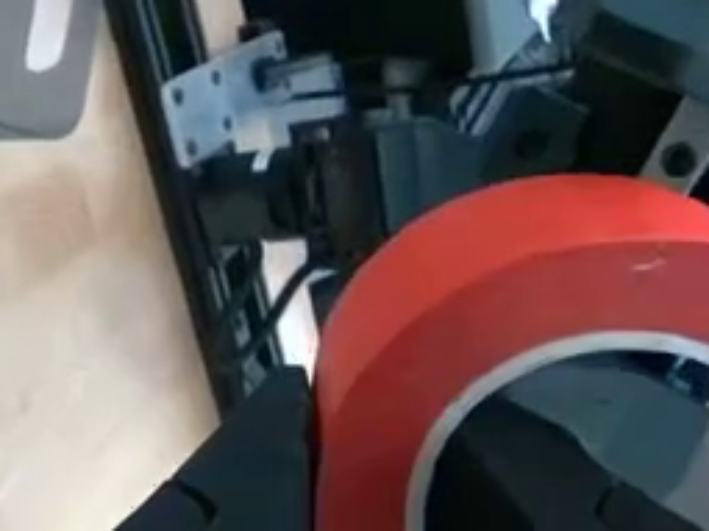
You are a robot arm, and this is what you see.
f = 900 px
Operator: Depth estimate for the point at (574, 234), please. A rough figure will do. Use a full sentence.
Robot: Relative to the camera, the point at (574, 234) sits at a depth of 9 cm.
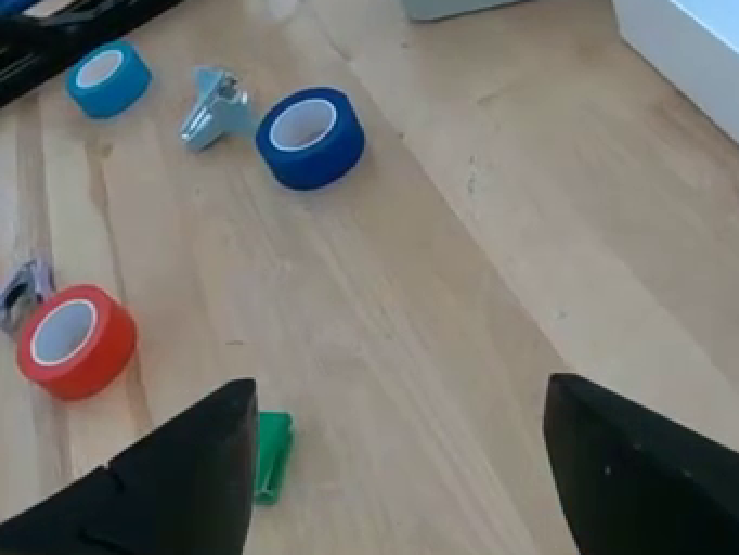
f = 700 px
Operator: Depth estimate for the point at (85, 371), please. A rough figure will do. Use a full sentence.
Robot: Relative to the camera, the point at (85, 371) sits at a depth of 36 cm.
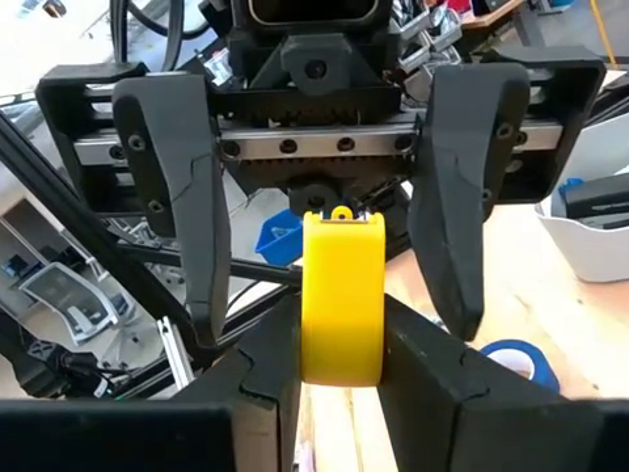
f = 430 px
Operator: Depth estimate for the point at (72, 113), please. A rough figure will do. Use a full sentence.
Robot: Relative to the camera, the point at (72, 113) sits at a depth of 14 cm.
